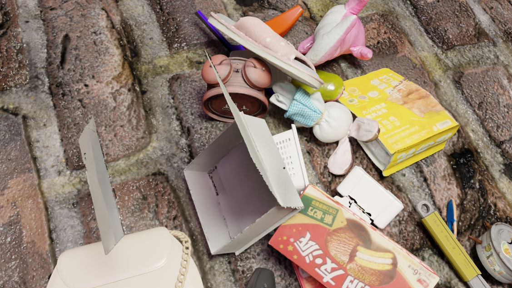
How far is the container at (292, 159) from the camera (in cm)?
73.8
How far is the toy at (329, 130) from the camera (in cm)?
78.0
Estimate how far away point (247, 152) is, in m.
0.490
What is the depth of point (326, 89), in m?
0.800
